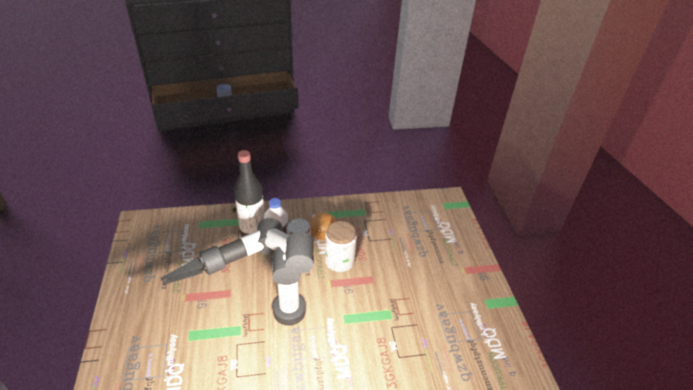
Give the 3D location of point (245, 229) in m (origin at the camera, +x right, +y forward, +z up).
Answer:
(-0.291, 1.432, -0.099)

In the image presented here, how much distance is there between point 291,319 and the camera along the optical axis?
48.97 inches

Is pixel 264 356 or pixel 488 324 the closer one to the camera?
pixel 264 356

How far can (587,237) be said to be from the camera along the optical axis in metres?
2.607

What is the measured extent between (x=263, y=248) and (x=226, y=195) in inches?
60.77

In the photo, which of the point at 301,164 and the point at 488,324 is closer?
the point at 488,324

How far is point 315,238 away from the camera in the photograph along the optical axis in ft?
4.894

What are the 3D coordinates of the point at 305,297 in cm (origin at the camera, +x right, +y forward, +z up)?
(-10.9, 133.1, -27.4)

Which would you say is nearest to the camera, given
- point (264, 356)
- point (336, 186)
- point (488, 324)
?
point (264, 356)

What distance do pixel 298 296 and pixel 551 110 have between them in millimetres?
1517

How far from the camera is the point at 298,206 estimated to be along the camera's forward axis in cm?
159.4

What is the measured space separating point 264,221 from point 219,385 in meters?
0.403

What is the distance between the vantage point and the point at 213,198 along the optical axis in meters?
2.712

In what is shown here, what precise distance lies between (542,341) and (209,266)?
1564mm

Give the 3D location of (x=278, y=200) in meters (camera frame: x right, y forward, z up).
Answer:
(-0.186, 1.354, -0.016)

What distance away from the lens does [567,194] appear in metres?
2.435

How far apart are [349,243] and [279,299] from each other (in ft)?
0.787

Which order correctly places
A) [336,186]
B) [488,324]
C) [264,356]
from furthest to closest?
[336,186]
[488,324]
[264,356]

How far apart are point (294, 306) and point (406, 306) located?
302 millimetres

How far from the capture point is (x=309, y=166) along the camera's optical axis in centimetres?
295.2

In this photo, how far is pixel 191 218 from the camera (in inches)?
60.37

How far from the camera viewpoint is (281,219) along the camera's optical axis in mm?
1363

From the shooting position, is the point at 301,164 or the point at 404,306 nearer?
the point at 404,306
